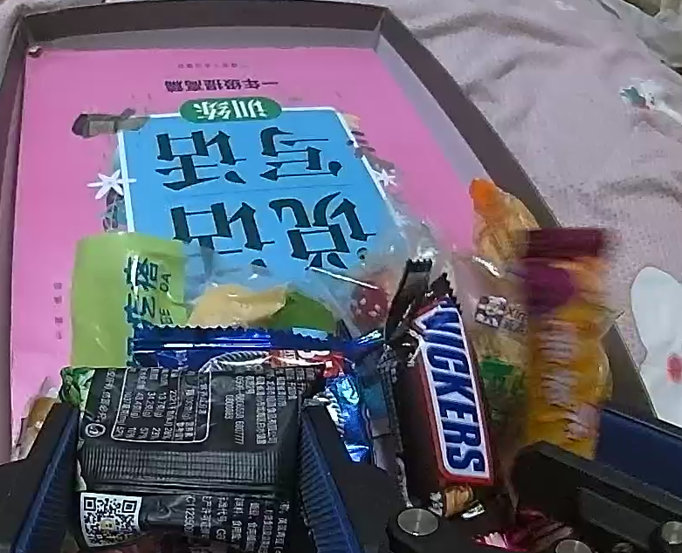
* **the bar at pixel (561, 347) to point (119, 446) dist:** 108 millimeters
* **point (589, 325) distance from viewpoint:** 128 millimeters
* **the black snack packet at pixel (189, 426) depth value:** 104 millimeters
